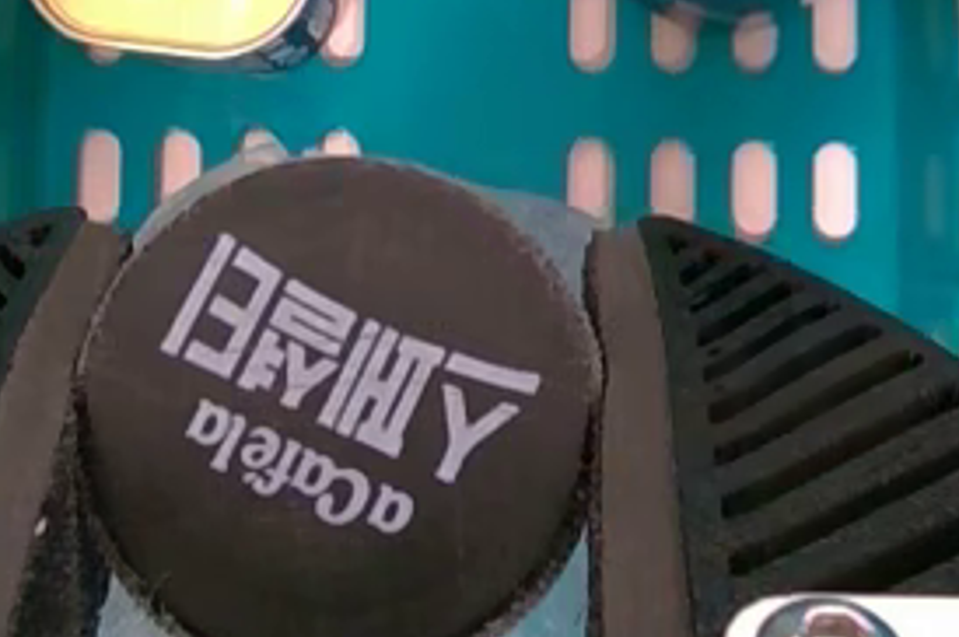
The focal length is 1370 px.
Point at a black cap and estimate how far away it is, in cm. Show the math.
Location: (341, 369)
Edges: (85, 418), (589, 418)
Size in the image = 589 − 85 = 504 px
Physical size ≈ 3.7 cm
Distance = focal length × physical size ÷ size in the image = 1370 × 3.7 ÷ 504 = 10.1 cm
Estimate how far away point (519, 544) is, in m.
0.10
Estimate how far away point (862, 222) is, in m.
0.30
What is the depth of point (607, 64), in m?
0.31
